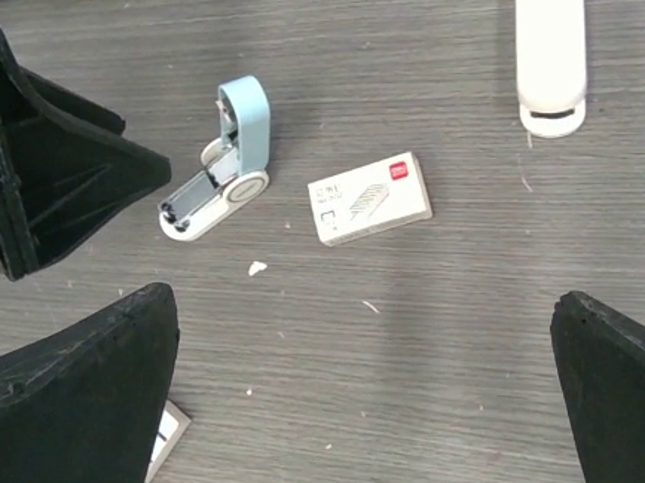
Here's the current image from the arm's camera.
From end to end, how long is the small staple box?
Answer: 2.1 inches
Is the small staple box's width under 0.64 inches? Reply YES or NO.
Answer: NO
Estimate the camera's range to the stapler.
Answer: 12.7 inches
